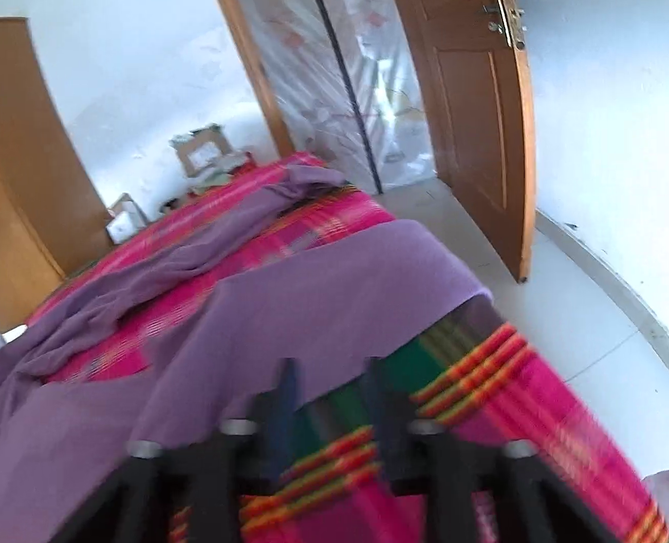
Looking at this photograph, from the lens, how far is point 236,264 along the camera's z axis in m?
0.339

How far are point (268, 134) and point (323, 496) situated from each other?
146.9 centimetres

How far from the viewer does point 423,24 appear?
3.533ft

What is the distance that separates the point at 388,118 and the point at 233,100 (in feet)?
2.992

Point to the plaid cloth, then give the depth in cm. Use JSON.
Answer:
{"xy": [542, 417], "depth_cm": 12.3}

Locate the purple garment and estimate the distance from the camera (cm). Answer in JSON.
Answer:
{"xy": [316, 304], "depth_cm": 23.3}

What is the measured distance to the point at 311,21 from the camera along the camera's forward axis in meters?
1.276

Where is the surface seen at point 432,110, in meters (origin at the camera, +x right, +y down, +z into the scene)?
(0.539, -0.894, 1.515)

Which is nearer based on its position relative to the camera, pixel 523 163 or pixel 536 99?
pixel 523 163

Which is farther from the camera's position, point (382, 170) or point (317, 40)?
point (382, 170)

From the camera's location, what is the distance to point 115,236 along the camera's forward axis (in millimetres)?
1320

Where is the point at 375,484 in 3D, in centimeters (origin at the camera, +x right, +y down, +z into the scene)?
(2.0, 10.4, 12.7)

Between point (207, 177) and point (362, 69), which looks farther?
point (362, 69)

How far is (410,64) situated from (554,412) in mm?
1906

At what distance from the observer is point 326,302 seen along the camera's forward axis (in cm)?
23.2

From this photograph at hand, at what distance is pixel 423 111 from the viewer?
1.687m

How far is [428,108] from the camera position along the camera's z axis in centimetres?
158.1

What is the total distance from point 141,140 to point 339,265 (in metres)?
1.487

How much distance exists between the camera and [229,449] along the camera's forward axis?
0.218ft
